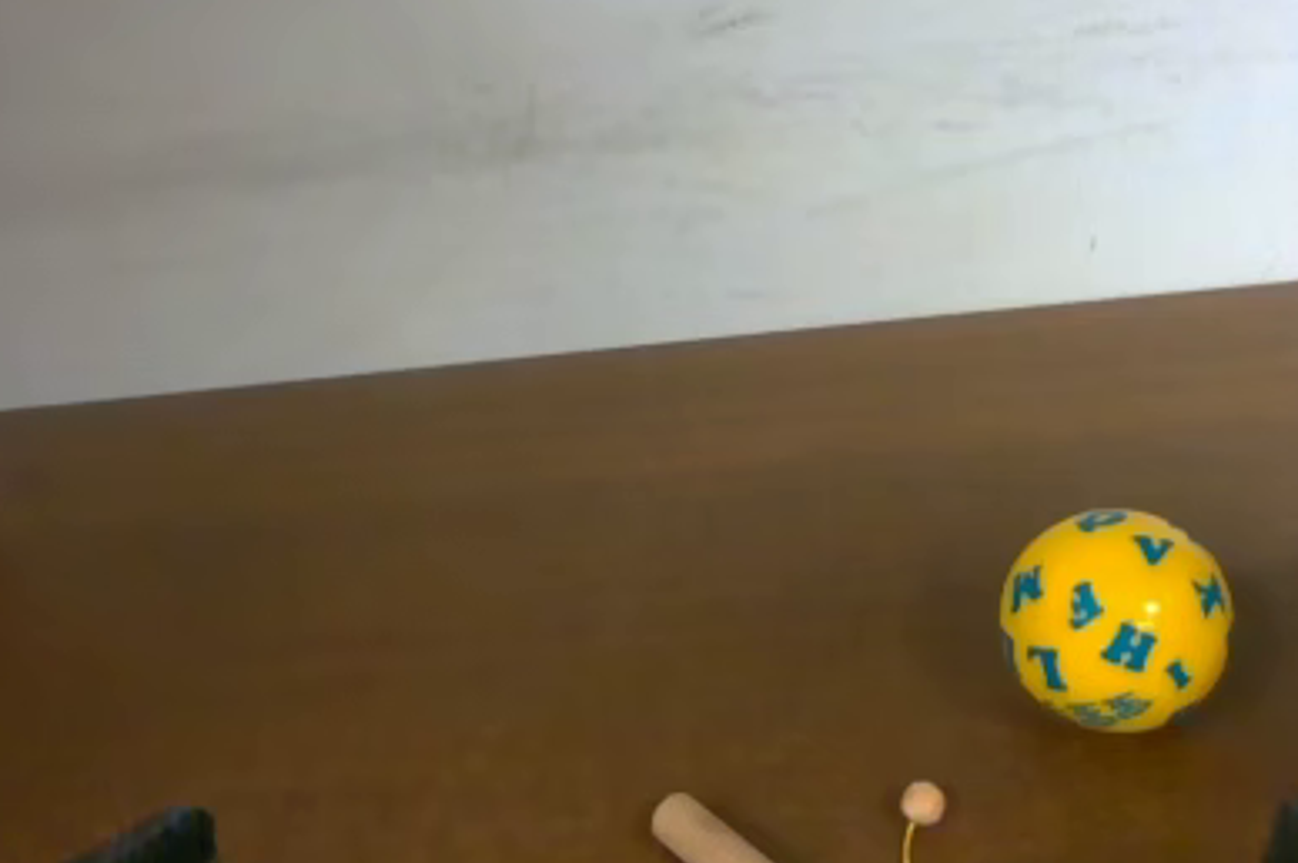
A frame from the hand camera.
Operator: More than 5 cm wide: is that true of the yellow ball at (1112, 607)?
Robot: yes
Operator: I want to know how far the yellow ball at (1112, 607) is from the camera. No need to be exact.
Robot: 31 cm
